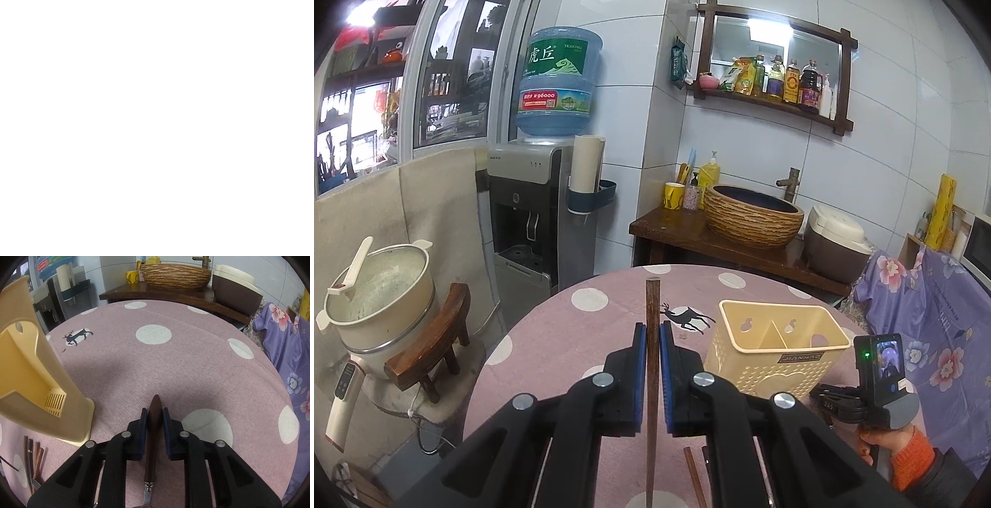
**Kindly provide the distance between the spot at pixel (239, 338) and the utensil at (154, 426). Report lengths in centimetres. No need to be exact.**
27 cm

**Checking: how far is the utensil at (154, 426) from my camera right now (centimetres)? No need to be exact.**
11 cm

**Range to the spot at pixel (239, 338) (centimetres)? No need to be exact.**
22 cm

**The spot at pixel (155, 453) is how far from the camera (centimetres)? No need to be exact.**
10 cm

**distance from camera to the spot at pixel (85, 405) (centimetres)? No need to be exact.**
12 cm

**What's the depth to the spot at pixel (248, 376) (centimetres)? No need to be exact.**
16 cm

